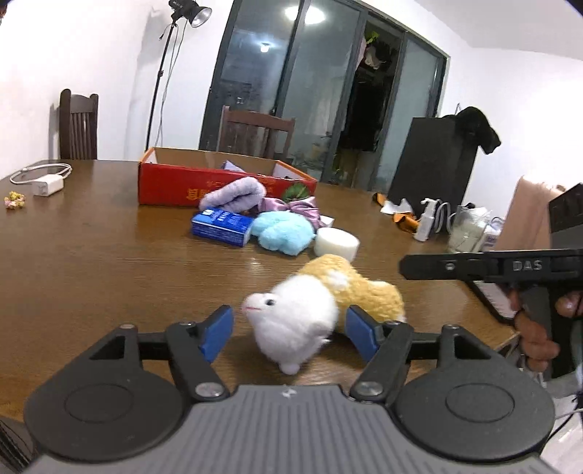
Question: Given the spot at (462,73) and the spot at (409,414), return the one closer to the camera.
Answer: spot at (409,414)

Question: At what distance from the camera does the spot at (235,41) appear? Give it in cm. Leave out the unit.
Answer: 172

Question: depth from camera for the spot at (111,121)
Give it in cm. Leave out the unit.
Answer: 141

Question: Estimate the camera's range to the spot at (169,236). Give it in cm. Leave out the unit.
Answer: 33

